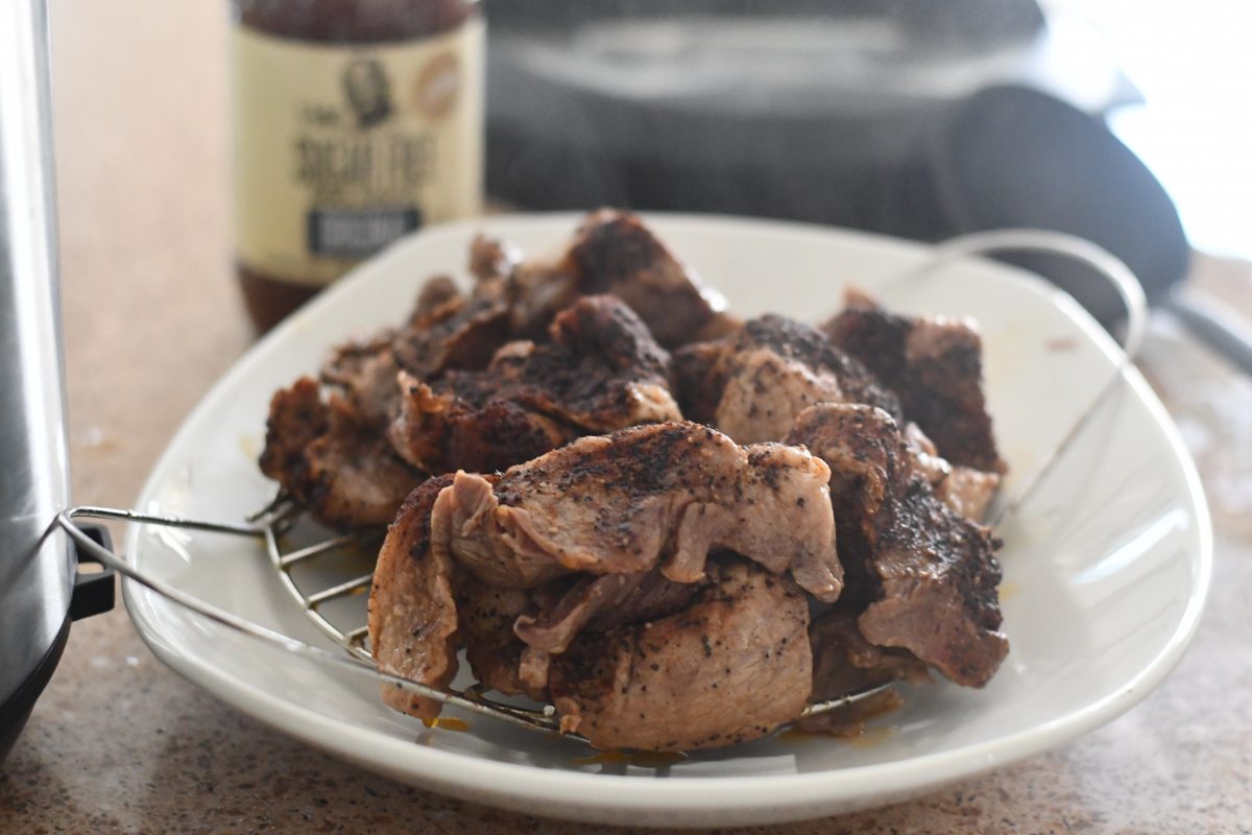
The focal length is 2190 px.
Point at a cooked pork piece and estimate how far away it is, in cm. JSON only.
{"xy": [645, 508], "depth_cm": 47.2}
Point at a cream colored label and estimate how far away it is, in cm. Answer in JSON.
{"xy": [351, 146], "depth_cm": 71.0}
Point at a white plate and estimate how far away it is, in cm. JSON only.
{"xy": [1057, 553], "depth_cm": 56.2}
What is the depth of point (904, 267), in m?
0.70
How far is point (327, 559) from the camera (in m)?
0.56
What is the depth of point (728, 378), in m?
0.55
